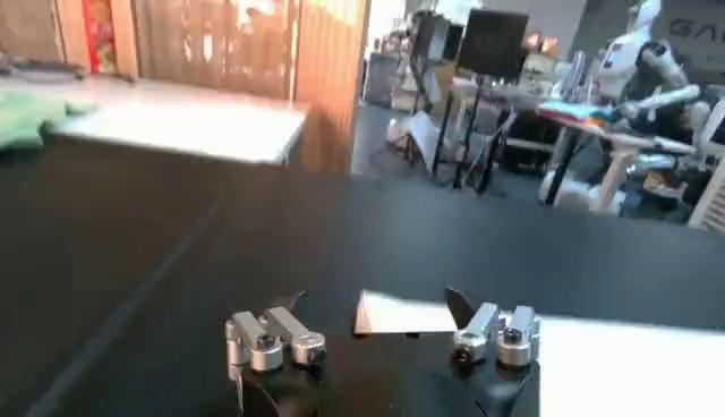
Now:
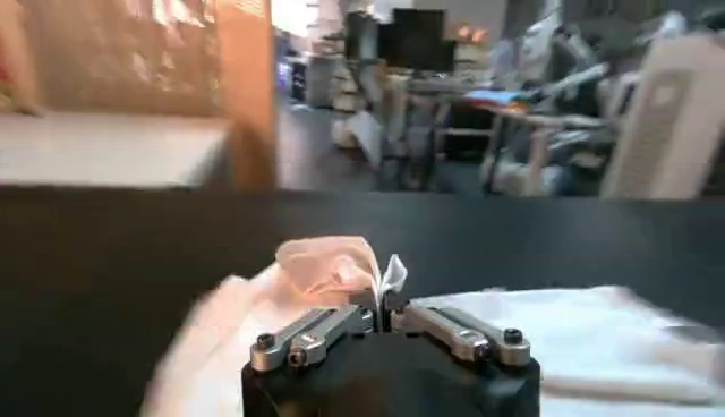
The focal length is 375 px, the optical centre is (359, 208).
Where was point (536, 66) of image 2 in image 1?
[617, 81]
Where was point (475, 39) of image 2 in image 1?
[544, 48]
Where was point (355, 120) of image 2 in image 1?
[412, 120]
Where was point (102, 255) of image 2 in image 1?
[205, 219]
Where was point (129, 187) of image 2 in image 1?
[221, 157]
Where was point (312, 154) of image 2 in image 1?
[365, 149]
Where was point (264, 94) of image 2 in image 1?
[345, 81]
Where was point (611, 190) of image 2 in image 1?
[695, 224]
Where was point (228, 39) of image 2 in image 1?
[315, 23]
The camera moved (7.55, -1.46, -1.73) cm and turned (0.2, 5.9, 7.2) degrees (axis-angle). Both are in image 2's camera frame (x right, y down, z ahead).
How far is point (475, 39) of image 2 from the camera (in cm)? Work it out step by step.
Same point in image 1: (544, 48)
Lens distortion: small
With the camera's turn undone = (544, 48) rotated by (-0.2, -5.9, -7.2) degrees = (478, 37)
Disparity in x = 478 − 475 = 3 px, too small to triangulate
Depth ≈ 621.7 cm
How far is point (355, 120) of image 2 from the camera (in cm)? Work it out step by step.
Same point in image 1: (412, 120)
Lens distortion: small
With the camera's turn undone = (412, 120) rotated by (-0.2, -5.9, -7.2) degrees = (362, 119)
Disparity in x = 362 − 355 = 7 px, too small to triangulate
Depth ≈ 361.6 cm
